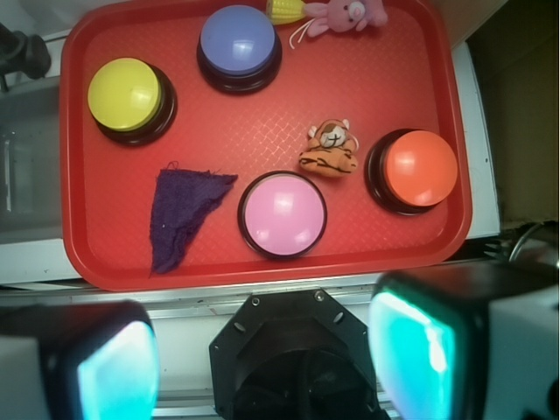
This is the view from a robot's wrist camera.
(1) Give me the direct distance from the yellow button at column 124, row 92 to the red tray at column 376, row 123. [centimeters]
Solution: 25.0cm
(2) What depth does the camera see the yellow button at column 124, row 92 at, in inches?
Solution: 10.3in
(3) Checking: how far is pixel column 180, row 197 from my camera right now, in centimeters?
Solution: 27.4cm
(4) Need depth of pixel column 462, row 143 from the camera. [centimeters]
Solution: 28.6cm
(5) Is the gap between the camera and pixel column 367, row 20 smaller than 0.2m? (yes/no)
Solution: no
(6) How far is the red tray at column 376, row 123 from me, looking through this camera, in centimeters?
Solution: 29.6cm
